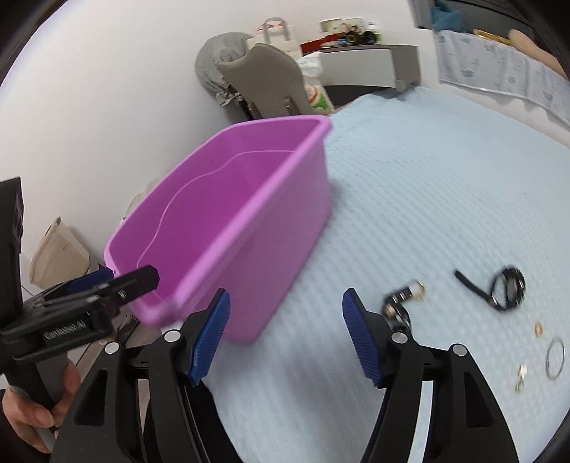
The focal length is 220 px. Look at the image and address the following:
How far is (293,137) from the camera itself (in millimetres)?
347

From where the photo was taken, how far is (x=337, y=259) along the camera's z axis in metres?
0.349

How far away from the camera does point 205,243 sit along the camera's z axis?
0.428 meters

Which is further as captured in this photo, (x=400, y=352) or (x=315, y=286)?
(x=315, y=286)

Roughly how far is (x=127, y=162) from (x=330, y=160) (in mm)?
1089

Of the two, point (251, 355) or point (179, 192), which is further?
point (179, 192)

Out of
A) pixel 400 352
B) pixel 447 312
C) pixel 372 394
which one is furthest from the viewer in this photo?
pixel 447 312

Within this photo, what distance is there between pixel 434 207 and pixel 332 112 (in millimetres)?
720

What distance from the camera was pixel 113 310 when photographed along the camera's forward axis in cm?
8.5

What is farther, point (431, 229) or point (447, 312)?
point (431, 229)

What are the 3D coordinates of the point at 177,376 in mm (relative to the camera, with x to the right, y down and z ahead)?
(-39, 47, 61)

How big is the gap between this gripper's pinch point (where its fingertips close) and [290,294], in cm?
20.9

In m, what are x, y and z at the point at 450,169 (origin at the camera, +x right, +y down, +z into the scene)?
(0.388, -0.176, 0.389)

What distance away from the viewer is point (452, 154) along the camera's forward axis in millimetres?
416

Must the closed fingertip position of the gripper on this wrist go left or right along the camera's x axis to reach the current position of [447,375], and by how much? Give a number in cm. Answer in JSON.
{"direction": "right", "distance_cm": 5.7}

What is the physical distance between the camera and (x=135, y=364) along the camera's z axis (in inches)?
2.39

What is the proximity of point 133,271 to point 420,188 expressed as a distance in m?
0.481

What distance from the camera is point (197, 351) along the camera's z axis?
71mm

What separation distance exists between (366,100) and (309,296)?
0.862 meters

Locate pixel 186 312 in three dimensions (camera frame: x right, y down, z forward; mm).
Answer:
(-78, 54, 154)

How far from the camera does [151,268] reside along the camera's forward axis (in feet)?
0.436

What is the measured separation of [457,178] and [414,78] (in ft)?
2.608

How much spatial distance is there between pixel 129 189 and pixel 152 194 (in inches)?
38.01

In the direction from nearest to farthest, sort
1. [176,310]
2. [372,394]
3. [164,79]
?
[176,310], [372,394], [164,79]

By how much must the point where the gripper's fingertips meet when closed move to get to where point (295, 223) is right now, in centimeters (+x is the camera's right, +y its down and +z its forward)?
(1.1, -6.2, 15.4)

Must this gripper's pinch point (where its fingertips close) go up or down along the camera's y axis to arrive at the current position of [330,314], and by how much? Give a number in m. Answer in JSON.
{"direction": "down", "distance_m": 0.063}

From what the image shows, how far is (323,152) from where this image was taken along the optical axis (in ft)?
0.997
